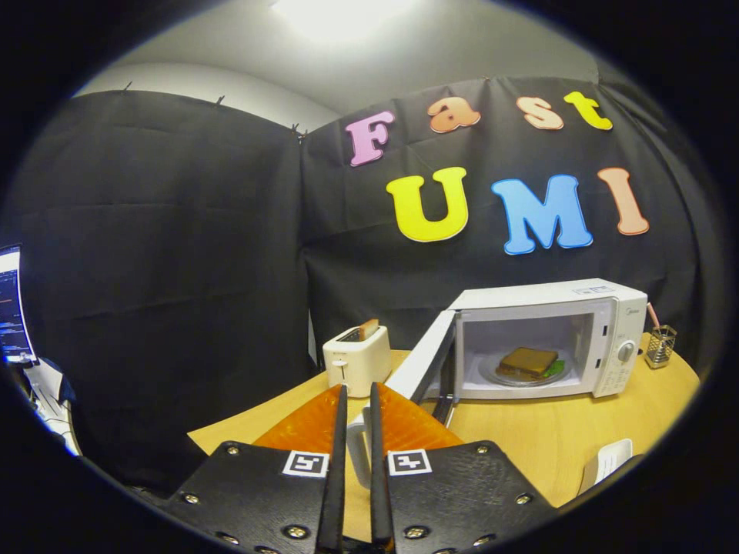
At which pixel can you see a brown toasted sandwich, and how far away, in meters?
(528, 360), 0.428 meters

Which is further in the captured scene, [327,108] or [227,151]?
[327,108]

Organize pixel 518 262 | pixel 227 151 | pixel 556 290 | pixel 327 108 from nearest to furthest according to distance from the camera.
pixel 556 290 → pixel 518 262 → pixel 227 151 → pixel 327 108

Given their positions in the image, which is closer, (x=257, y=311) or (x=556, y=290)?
(x=556, y=290)

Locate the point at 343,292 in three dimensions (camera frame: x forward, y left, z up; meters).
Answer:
(1.067, 0.109, -0.073)

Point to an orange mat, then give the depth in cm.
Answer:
[311,422], 9.3 cm

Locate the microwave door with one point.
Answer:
(417, 368)

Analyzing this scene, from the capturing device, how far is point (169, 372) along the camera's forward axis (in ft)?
1.953

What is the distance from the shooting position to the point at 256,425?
0.432m

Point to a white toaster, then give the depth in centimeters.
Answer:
(356,358), 55.5 centimeters

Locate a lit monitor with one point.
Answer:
(8, 304)

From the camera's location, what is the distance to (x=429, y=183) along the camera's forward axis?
2.899ft

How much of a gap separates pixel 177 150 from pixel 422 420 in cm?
115.0

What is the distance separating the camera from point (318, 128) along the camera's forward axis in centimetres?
116.8

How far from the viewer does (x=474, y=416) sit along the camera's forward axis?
1.276 feet

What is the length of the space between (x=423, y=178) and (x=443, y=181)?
8.1cm

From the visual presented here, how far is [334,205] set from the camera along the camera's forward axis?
1.080 m

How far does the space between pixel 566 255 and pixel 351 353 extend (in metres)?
0.767

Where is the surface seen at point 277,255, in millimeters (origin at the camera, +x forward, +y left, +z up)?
(1013, 387, 109)

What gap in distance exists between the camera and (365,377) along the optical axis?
1.834 ft

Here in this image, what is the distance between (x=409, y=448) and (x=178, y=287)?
0.901m

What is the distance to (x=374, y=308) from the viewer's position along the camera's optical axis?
1.006 meters

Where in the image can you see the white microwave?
(554, 334)
